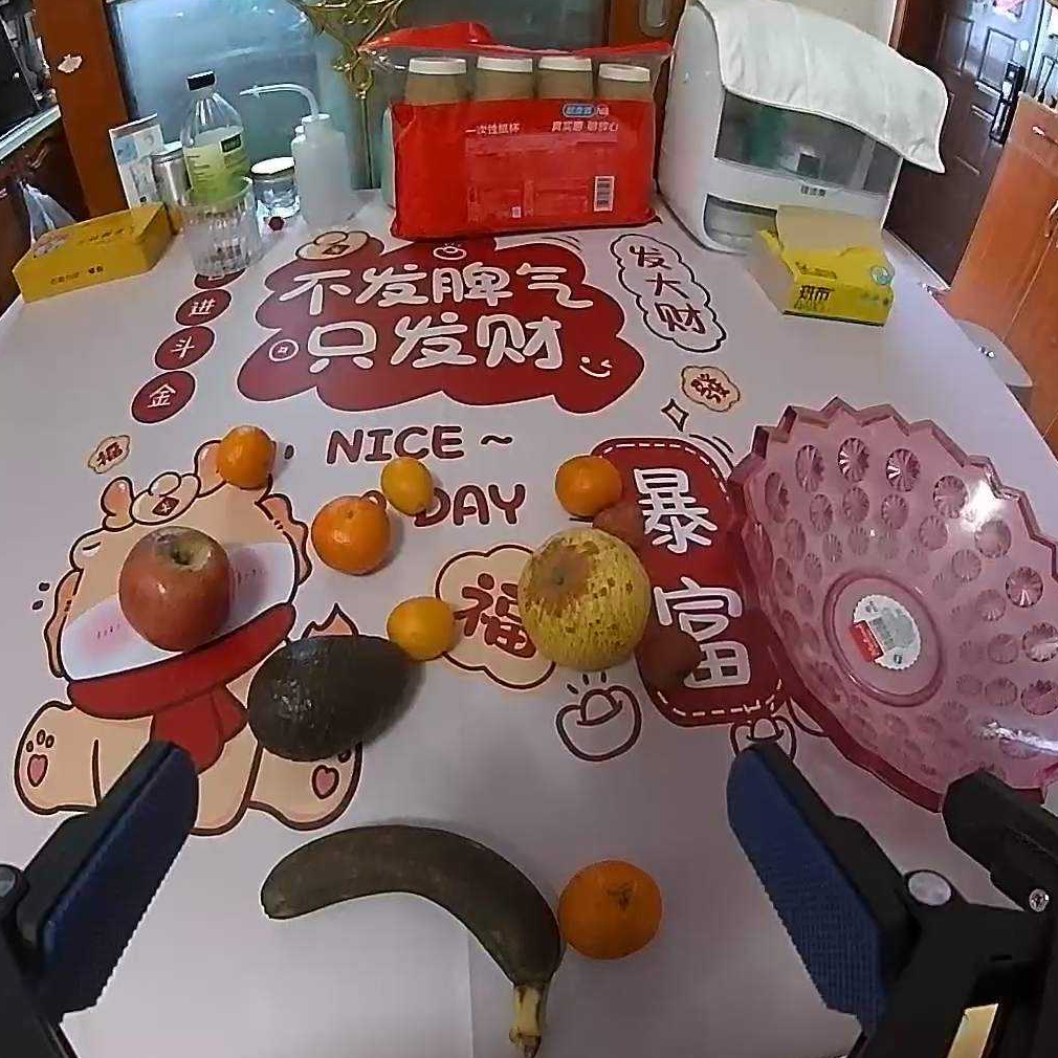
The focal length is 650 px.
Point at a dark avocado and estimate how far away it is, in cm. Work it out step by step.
Pixel: (329, 696)
Edge pixels: (326, 634), (339, 757)
Size in the image = sqrt((339 - 326)^2 + (757 - 634)^2) = 124 px
Actual size: about 5.7 cm
Depth = focal length * actual size / size in the image = 650 * 5.7 / 124 = 29.9 cm
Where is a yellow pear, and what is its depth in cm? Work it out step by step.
Pixel: (586, 598)
Edge pixels: (585, 526), (585, 671)
Size in the image = 671 - 526 = 145 px
Actual size: about 7.0 cm
Depth = focal length * actual size / size in the image = 650 * 7.0 / 145 = 31.4 cm
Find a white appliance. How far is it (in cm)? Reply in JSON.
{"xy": [795, 140], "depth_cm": 46.8}
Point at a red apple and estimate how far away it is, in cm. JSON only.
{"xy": [174, 588], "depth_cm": 30.4}
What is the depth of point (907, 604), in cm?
34.2
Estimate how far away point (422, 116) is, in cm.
48.6
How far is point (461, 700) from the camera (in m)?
0.32
